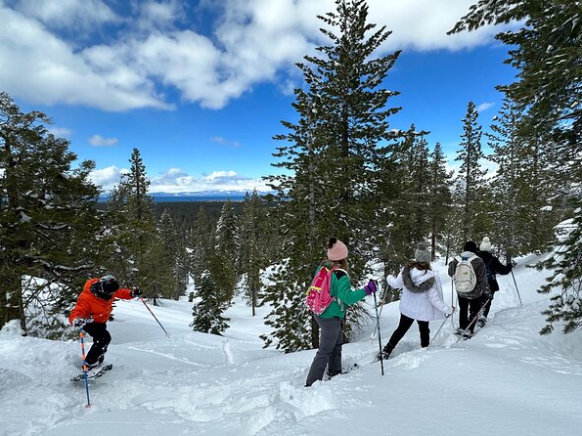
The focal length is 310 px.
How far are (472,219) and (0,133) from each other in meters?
33.0

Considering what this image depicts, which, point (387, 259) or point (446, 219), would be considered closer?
point (387, 259)

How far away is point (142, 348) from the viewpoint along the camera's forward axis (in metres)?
9.71

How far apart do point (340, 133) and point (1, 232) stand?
39.0 feet

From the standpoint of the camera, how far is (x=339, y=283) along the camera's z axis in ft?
15.4

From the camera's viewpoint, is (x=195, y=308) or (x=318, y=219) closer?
(x=318, y=219)

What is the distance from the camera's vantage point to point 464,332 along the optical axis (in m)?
7.05

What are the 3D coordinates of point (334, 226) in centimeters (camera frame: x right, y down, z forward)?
(151, 29, 1111)

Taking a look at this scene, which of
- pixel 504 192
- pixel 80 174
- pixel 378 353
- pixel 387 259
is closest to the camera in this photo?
pixel 378 353

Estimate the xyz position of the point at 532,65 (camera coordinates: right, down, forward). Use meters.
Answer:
(6.14, -3.87, 8.15)

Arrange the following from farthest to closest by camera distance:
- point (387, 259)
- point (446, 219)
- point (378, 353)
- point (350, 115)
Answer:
point (446, 219), point (387, 259), point (350, 115), point (378, 353)

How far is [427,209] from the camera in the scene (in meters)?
28.1

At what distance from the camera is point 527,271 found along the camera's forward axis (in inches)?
820

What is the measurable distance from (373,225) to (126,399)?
34.1 feet

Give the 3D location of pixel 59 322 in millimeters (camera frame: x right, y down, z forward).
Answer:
(-7596, 3411, 10052)

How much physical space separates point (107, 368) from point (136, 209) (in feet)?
78.4

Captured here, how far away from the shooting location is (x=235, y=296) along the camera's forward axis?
199 feet

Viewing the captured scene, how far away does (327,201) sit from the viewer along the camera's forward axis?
11292mm

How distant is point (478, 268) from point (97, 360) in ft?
27.1

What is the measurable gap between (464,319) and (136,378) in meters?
7.19

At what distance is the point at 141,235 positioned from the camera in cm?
1248

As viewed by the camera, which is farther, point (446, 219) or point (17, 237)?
point (446, 219)

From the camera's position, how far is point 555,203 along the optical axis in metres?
8.47
